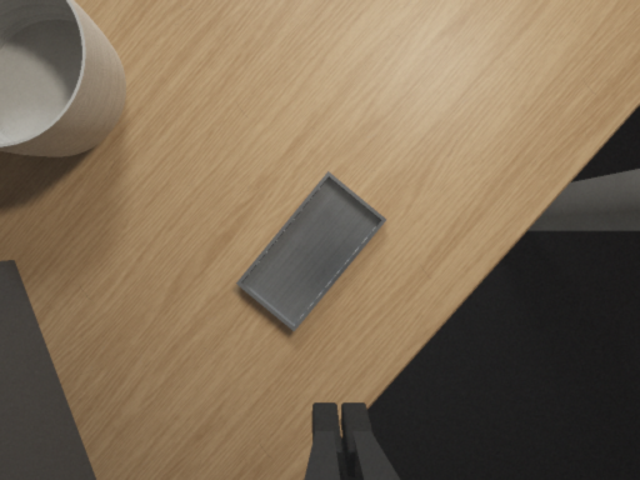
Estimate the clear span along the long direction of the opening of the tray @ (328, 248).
11.0 cm.
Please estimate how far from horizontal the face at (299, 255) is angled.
0°.
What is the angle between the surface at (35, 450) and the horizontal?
90°.
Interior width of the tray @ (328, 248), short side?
5.4 cm.
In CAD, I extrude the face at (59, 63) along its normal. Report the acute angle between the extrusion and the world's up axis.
0°.
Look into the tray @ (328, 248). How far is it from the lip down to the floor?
0.8 cm.
